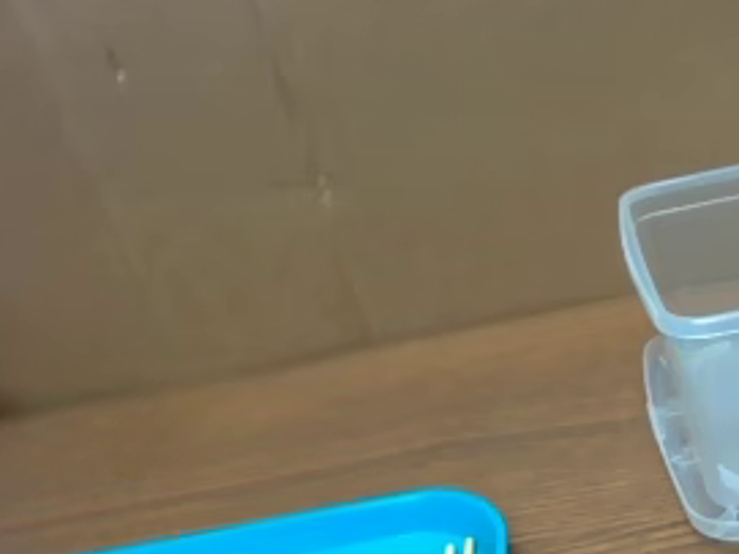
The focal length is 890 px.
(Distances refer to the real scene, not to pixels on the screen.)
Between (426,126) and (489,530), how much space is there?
0.29m

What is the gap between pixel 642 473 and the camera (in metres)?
0.41

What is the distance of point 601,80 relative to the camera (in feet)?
1.83

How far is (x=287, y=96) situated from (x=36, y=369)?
30.0cm

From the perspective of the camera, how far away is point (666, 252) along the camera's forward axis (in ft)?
1.57

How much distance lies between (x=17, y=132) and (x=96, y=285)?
0.12 meters

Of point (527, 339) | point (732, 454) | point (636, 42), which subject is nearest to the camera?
point (732, 454)

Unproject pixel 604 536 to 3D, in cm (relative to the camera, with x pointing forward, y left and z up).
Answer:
(37.5, -10.4, -11.5)

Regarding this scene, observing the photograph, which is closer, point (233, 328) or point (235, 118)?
point (235, 118)

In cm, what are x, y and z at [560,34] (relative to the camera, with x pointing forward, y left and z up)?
(55.2, -12.0, 15.1)

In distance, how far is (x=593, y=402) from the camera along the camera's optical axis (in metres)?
0.49

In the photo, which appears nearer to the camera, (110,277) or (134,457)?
(134,457)

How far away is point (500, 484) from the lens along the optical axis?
44.2 cm

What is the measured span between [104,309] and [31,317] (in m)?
0.06

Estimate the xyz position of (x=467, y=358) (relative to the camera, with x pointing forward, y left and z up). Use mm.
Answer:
(590, -67, -55)

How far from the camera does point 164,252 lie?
0.66 m

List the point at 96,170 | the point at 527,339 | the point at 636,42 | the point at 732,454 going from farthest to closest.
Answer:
the point at 96,170
the point at 527,339
the point at 636,42
the point at 732,454

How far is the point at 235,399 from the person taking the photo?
0.64 metres

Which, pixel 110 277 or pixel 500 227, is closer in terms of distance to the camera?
pixel 500 227

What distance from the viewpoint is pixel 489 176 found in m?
0.60

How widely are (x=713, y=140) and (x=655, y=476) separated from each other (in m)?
0.26

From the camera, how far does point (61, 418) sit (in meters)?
0.70

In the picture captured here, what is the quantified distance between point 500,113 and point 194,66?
0.644 feet
